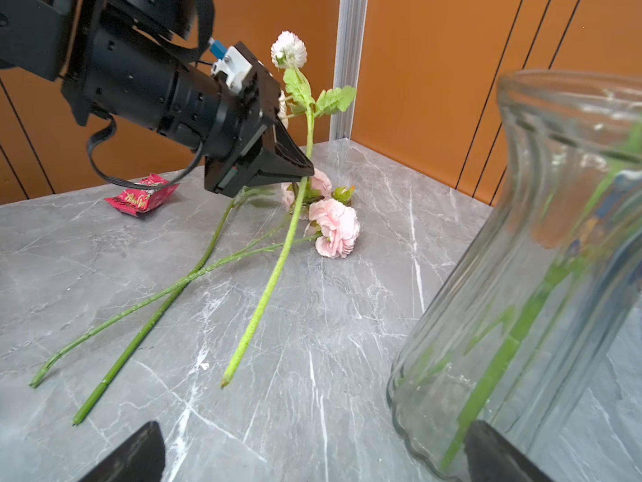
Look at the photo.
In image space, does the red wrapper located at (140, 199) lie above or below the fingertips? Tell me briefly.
In the camera image, the red wrapper located at (140, 199) is above the fingertips.

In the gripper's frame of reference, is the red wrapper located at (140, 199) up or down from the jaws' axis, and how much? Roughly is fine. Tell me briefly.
Move the gripper 0.03 meters down.

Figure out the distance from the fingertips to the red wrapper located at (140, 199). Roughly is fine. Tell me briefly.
It's 0.44 meters.

